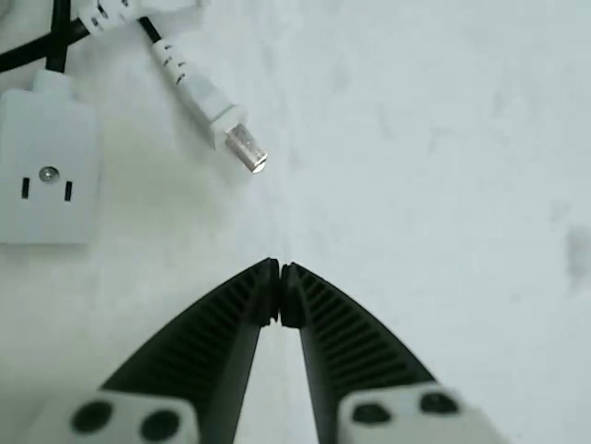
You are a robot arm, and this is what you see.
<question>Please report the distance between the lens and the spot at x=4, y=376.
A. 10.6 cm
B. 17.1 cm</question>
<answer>B.</answer>
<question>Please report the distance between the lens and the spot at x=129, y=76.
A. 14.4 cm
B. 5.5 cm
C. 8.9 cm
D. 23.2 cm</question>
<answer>A.</answer>
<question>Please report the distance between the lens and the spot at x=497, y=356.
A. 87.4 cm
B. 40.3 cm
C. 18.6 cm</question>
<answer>C.</answer>
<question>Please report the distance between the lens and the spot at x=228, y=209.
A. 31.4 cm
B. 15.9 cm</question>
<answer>B.</answer>
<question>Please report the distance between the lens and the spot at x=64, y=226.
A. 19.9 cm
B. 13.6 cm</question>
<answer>B.</answer>
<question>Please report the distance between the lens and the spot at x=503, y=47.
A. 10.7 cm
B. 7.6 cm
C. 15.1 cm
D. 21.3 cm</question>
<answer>C.</answer>
